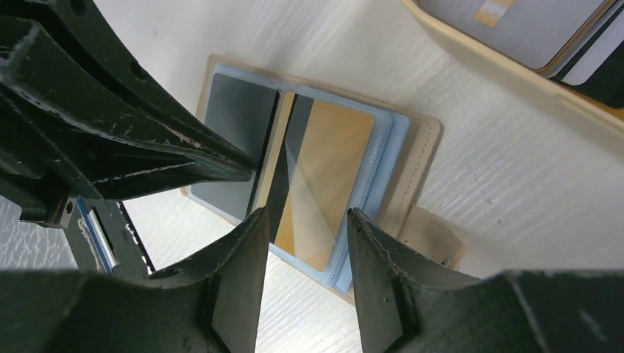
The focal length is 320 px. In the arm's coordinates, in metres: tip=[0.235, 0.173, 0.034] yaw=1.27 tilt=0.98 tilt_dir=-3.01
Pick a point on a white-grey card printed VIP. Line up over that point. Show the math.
White-grey card printed VIP: at (527, 27)
Going straight down, the gripper lands at: (328, 208)
Gap right in the image ~ 0.085 m
Gap up in the image ~ 0.069 m
Image right, in the arm's axes = (cos(yaw), sin(yaw)) = (cos(1.27), sin(1.27)) = (0.296, 0.955)
Image up, in the arm's axes = (-sin(yaw), cos(yaw)) = (-0.955, 0.296)
Move = gap right * image right + gap up * image up = 0.085 * (0.296, 0.955) + 0.069 * (-0.955, 0.296) = (-0.041, 0.102) m
Target = tip + move = (0.235, 0.173) + (-0.041, 0.102) = (0.194, 0.275) m
Length of the move = sqrt((-0.041)**2 + 0.102**2) = 0.110 m
Already lined up (within 0.02 m)? 0.110 >= 0.02, so no
